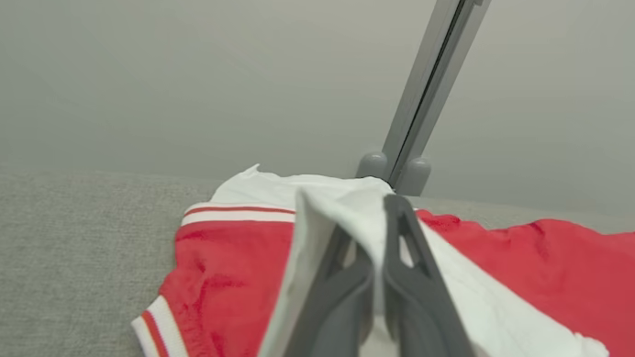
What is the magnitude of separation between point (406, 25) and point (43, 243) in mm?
433

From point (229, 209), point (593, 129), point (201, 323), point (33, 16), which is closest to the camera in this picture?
point (201, 323)

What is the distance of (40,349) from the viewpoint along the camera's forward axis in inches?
7.61

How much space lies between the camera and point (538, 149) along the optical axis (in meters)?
0.664

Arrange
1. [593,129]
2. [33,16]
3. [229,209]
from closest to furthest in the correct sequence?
[229,209]
[33,16]
[593,129]

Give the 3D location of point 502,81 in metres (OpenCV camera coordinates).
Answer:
(0.253, -0.134, 0.589)

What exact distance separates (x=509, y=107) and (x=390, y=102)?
180 millimetres

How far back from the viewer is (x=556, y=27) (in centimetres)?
54.8

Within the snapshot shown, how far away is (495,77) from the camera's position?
587mm

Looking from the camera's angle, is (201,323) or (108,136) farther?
(108,136)

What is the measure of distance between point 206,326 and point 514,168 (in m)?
0.599

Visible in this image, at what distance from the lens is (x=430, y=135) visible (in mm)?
635

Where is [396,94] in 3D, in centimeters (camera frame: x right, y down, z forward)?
(10.4, -11.0, 58.3)

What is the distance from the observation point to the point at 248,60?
542mm

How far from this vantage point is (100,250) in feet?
0.803

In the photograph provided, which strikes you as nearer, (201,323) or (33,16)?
(201,323)

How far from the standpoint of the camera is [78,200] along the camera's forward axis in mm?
278

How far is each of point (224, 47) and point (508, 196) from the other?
0.495 m

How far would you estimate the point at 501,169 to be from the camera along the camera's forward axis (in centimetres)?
68.1

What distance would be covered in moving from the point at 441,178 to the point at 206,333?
0.536 metres

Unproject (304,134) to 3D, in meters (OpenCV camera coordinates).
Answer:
(-0.016, -0.058, 0.606)

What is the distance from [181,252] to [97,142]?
403 mm

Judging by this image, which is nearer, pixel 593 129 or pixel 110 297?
pixel 110 297
